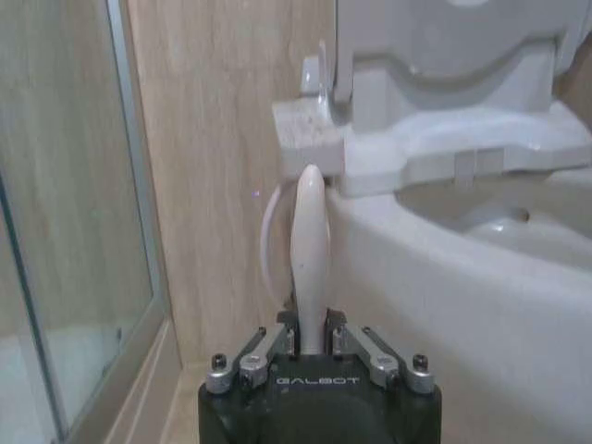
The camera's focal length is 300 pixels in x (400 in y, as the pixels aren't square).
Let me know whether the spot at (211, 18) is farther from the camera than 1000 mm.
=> no
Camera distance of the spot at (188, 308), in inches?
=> Around 28.5 in.
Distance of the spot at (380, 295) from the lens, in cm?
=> Around 29.6 cm.
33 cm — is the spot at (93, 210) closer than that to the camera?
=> no
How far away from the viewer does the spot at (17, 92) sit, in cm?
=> Somewhere near 44.2 cm.
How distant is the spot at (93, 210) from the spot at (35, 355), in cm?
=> Best guess: 23.3 cm.
